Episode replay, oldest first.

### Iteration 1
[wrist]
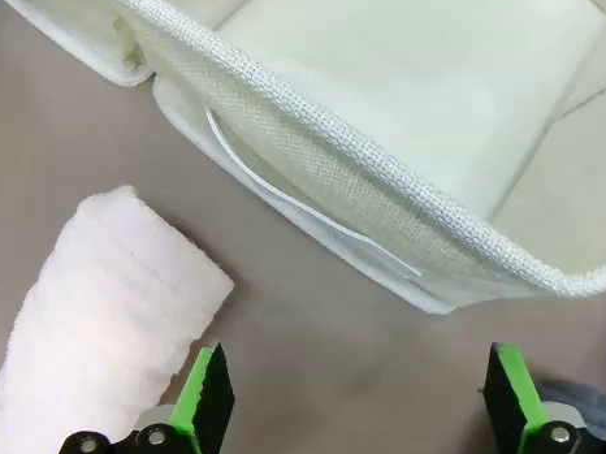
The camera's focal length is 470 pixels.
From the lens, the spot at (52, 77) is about 26.7 centimeters away.

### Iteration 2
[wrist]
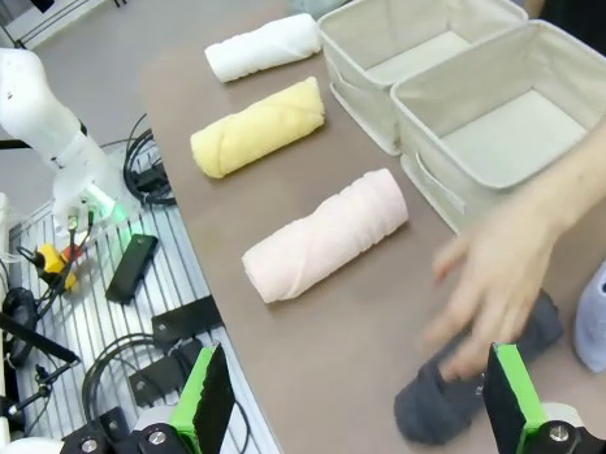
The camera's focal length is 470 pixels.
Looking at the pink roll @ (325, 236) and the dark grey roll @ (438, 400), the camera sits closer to the dark grey roll.

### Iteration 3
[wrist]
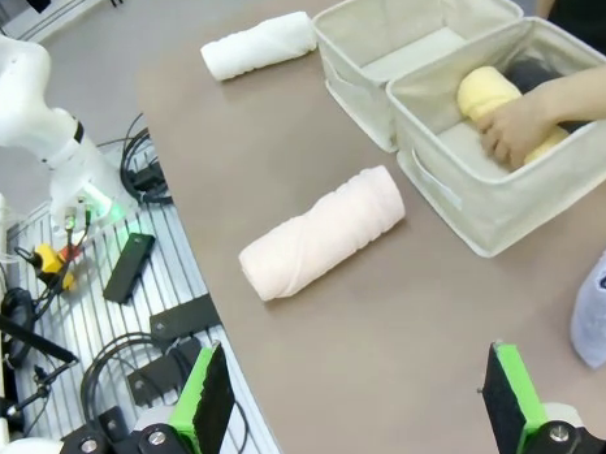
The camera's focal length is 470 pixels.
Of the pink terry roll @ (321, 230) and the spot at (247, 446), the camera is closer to the pink terry roll @ (321, 230).
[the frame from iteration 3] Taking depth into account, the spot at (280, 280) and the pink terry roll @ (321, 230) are 7.8 centimeters apart.
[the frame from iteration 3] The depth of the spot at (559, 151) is 45.6 centimeters.
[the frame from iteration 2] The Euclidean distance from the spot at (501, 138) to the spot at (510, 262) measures 35.8 centimeters.
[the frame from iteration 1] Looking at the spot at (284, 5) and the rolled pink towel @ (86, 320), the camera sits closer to the rolled pink towel @ (86, 320).
